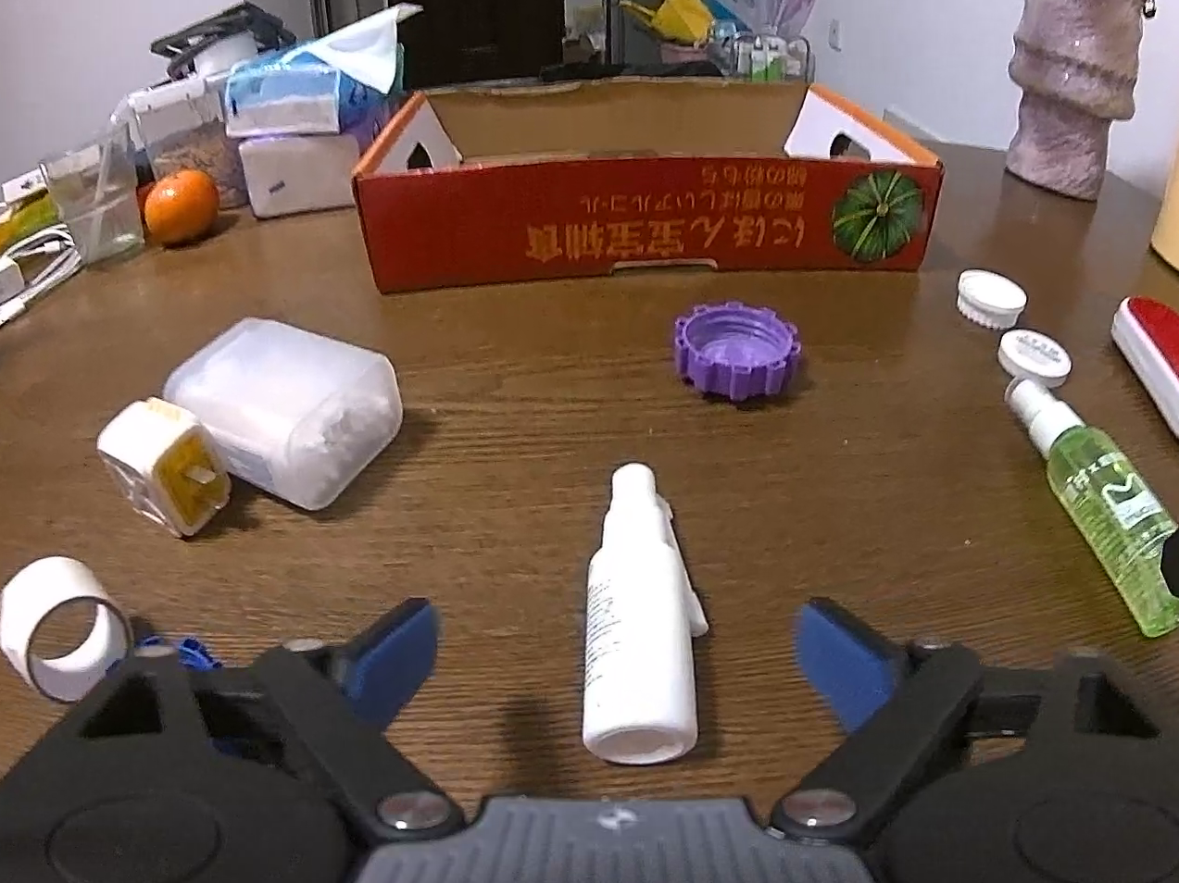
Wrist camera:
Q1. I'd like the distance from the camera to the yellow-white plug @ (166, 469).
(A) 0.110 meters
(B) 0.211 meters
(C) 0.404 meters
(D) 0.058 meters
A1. (B)

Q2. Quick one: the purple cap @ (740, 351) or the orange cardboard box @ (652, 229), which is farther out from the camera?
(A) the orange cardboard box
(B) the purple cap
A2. (A)

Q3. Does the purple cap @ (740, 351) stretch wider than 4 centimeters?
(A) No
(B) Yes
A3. (B)

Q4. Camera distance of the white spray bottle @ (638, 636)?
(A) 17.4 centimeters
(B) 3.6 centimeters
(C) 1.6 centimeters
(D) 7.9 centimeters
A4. (A)

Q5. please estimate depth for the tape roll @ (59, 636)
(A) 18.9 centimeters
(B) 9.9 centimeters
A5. (A)

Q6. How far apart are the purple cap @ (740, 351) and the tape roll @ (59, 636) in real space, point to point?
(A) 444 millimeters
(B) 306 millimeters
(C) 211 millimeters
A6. (B)

